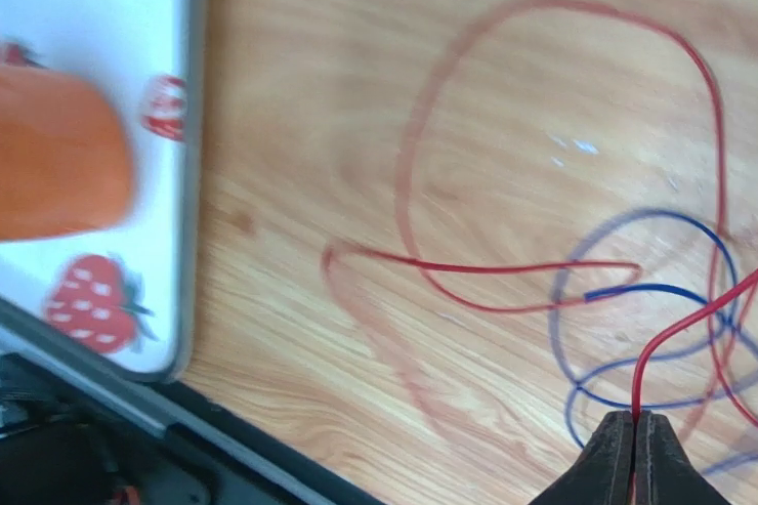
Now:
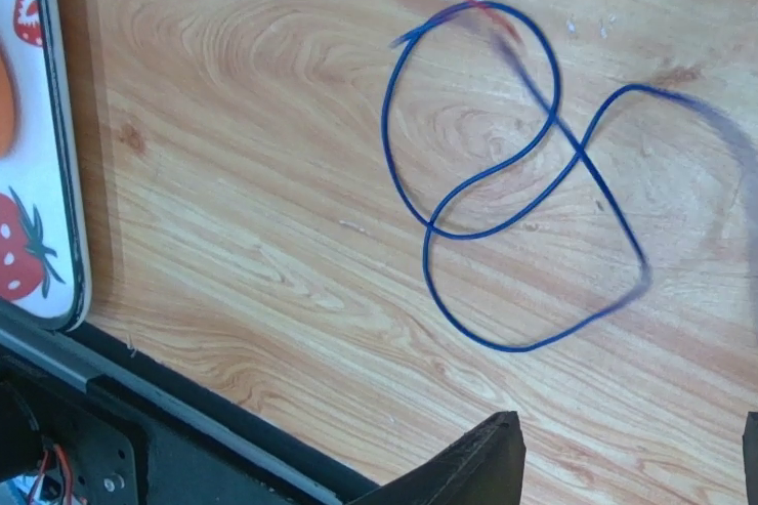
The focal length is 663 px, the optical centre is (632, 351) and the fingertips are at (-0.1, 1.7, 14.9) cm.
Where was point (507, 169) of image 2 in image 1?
[611, 295]
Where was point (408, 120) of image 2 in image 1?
[515, 238]
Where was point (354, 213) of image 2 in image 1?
[455, 309]
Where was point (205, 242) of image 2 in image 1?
[302, 317]
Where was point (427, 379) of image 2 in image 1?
[508, 455]
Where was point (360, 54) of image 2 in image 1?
[475, 179]
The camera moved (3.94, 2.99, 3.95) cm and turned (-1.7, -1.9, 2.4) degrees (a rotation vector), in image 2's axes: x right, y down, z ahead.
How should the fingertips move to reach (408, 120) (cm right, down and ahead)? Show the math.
Match in image 1: (515, 238)
Lens distortion: small
Corrected for the turn = (515, 238) rotated by (1.7, 1.9, -2.4) degrees = (532, 223)
Shift in x = 532 - 408 = 124 px
Pixels from centre = 532 - 632 = -100 px
Depth = (focal length × move right - pixels from centre × move ahead) / shift = (663 × 3.94 - (-100) × 3.95) / 124 = (2612.22 - (-395)) / 124 = 3007.22 / 124 = 24.3 cm
Right of the camera = (x - centre x) × depth / focal length = (408 - 632) × 24.3 / 663 = -8.2 cm
Down from the camera = (y - centre y) × depth / focal length = (120 - 351) × 24.3 / 663 = -8.5 cm
From the fingertips = (right, down, depth) - fingertips = (-8.2, -8.5, 24.3) - (-0.1, 1.7, 14.9) = (-8.1, -10.2, 9.4) cm
Between the fingers? no
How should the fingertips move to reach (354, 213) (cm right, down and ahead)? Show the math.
Match in image 1: (455, 309)
Lens distortion: small
Corrected for the turn = (455, 309) rotated by (1.7, 1.9, -2.4) degrees = (476, 297)
Shift in x = 476 - 354 = 122 px
Pixels from centre = 476 - 632 = -156 px
Depth = (focal length × move right - pixels from centre × move ahead) / shift = (663 × 3.94 - (-156) × 3.95) / 122 = (2612.22 - (-616.2)) / 122 = 3228.42 / 122 = 26.5 cm
Right of the camera = (x - centre x) × depth / focal length = (354 - 632) × 26.5 / 663 = -11.1 cm
Down from the camera = (y - centre y) × depth / focal length = (213 - 351) × 26.5 / 663 = -5.5 cm
From the fingertips = (right, down, depth) - fingertips = (-11.1, -5.5, 26.5) - (-0.1, 1.7, 14.9) = (-11.0, -7.2, 11.6) cm
Between the fingers? no
